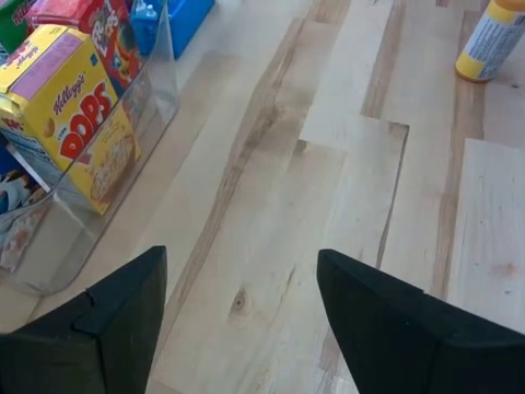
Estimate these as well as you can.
Give me the depth of the yellow-capped bottle. (Unit: mm) About 314 mm from the camera.
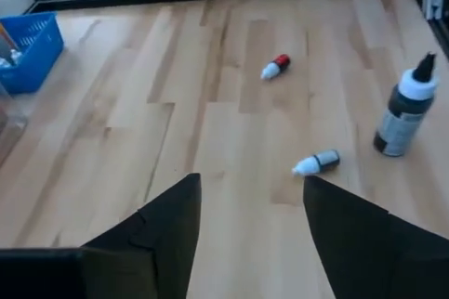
Give me the depth of the bottle near (x=412, y=97). (Unit: mm) About 257 mm from the camera.
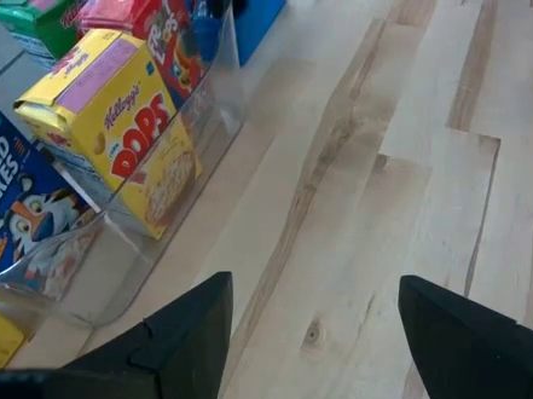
Give me the depth of the yellow box near (x=97, y=109). (Unit: mm) About 207 mm from the camera.
